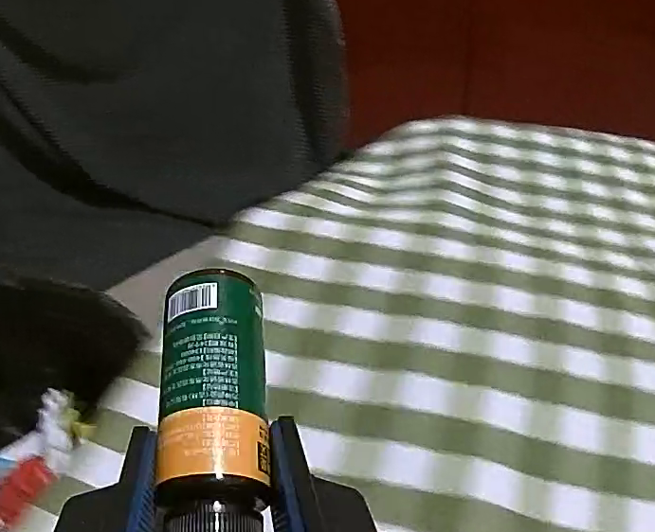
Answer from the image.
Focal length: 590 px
The camera sees the spot at <563, 492> at a depth of 0.161 metres.
The distance from the camera to the spot at <310, 106> is 1.233 metres.
The actual distance between the spot at <499, 11> and the spot at <167, 44> is close to 0.696 metres.
From the spot at <306, 400> to the spot at <563, 492> it is 0.090 metres.
Seen from the camera, the spot at <479, 505> lies at a depth of 0.156 metres.
A string stretched from the spot at <374, 78> to the spot at <310, 106> would measure 0.154 metres.
Seen from the camera, the spot at <374, 78> lies further off than the spot at <306, 400> by about 1.021 metres.
